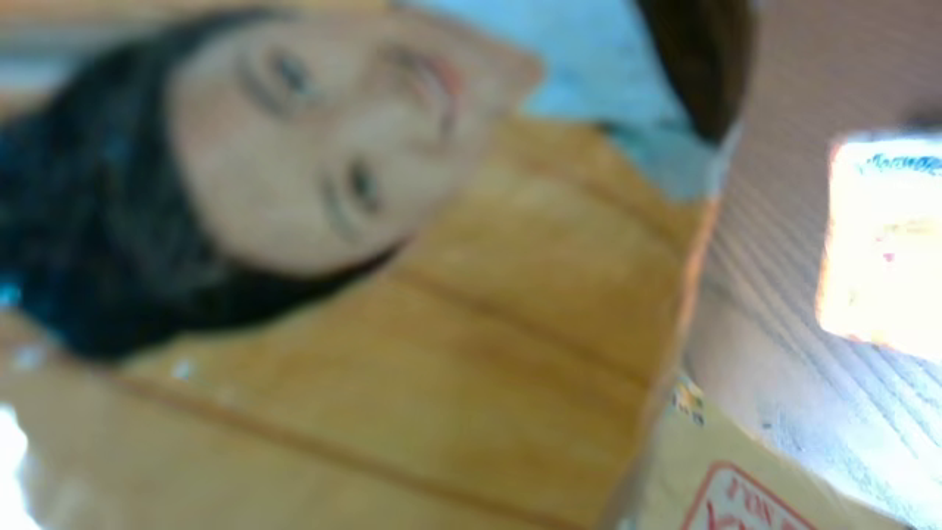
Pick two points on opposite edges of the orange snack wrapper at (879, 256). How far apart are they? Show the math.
Real span ≈ 8.4 cm
Opposite edges: (879, 134), (879, 345)
Apparent span = 345 - 134 = 211 px
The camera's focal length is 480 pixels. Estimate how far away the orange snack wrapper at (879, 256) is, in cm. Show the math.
Depth = focal length * real span / apparent span = 480 * 8.4 / 211 = 19.1 cm
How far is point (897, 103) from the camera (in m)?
0.180
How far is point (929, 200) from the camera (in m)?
0.165
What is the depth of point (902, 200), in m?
0.169
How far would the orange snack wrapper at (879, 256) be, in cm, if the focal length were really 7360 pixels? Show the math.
Depth = focal length * real span / apparent span = 7360 * 8.4 / 211 = 293.0 cm
